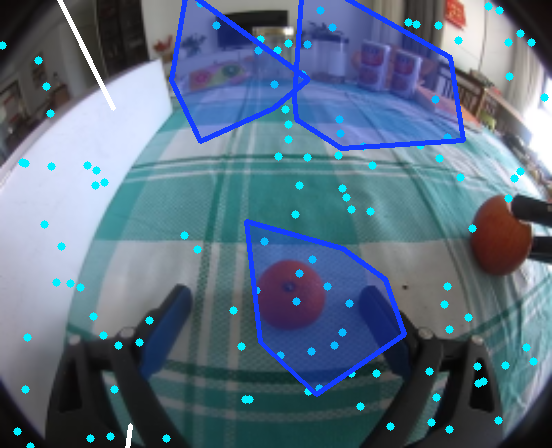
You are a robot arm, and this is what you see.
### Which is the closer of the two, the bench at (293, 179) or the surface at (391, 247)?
The surface at (391, 247).

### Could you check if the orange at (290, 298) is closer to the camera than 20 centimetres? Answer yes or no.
Yes.

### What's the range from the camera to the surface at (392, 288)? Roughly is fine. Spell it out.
Eleven centimetres.

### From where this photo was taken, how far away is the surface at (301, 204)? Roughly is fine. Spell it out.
Fifteen centimetres.

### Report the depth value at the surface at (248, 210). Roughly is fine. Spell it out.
Fifteen centimetres.

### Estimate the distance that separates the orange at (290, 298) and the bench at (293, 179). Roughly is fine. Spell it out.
Eleven centimetres.

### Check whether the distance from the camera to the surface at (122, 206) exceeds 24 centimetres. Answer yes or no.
No.

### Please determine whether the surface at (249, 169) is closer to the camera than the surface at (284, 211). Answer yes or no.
No.

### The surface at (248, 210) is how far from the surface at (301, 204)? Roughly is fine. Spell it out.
Four centimetres.

